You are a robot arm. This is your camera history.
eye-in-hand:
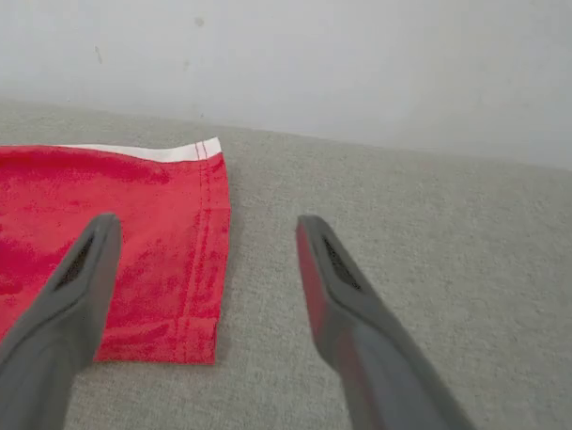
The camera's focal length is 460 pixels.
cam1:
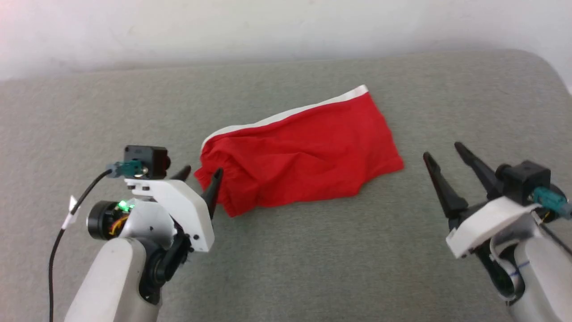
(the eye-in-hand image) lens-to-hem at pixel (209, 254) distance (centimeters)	26
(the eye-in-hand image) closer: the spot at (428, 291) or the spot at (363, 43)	spot at (428, 291)
